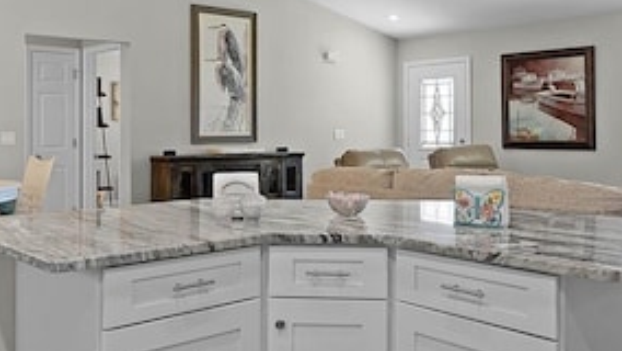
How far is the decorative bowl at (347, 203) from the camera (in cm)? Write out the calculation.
Edge pixels: (325, 199), (368, 202)
Real size ~ 15.1 cm
Size in the image = sqrt((368 - 325)**2 + (202 - 199)**2) = 43 px
Focal length ~ 720 px
Distance = focal length * real size / size in the image = 720 * 15.1 / 43 = 252.8 cm
